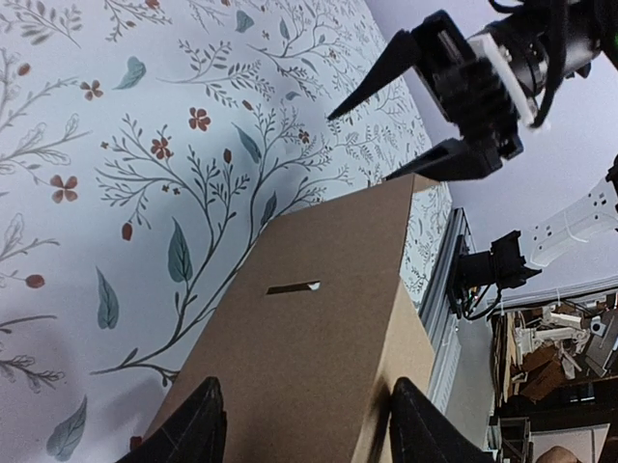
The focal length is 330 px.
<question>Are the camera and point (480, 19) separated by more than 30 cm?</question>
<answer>Yes.</answer>
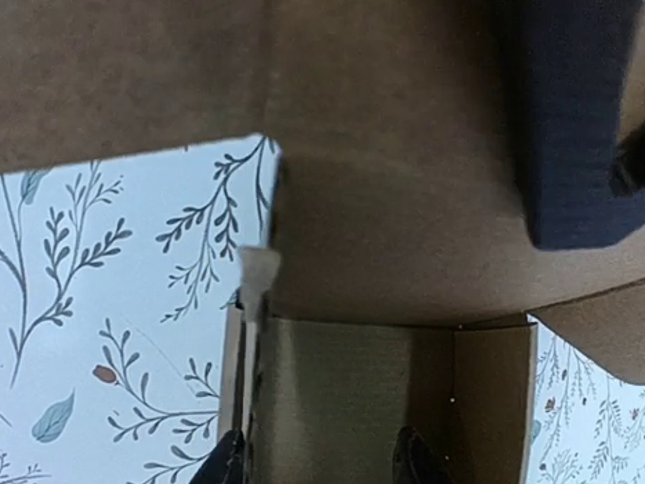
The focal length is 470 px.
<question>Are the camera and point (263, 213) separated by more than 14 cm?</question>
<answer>Yes.</answer>
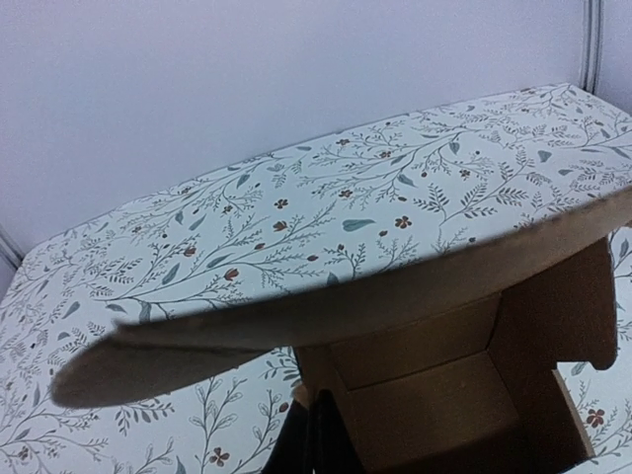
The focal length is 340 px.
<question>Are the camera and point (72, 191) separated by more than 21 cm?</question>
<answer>Yes.</answer>
